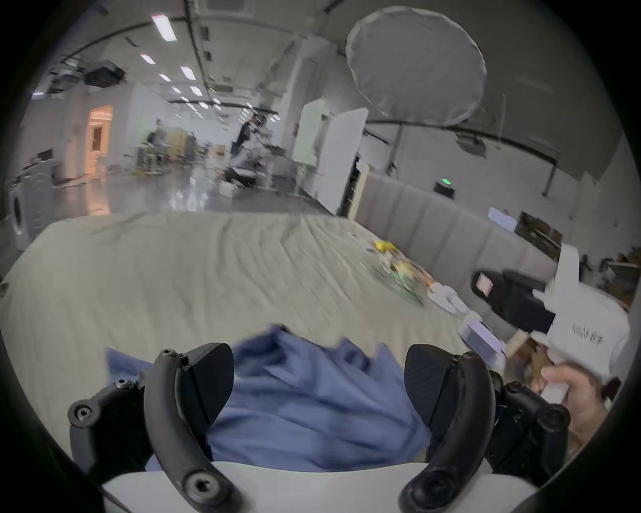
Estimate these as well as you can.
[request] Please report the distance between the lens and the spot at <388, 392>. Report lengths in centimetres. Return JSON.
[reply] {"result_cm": 27.0}
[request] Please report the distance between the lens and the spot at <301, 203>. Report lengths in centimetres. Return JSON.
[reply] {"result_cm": 347.8}
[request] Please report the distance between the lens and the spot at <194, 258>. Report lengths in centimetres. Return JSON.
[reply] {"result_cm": 45.4}
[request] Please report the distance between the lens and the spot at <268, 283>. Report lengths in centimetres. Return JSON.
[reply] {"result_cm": 46.1}
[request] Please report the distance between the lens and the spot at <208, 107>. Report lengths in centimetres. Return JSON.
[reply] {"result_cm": 431.9}
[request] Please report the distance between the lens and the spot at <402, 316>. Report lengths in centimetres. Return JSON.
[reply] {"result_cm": 47.9}
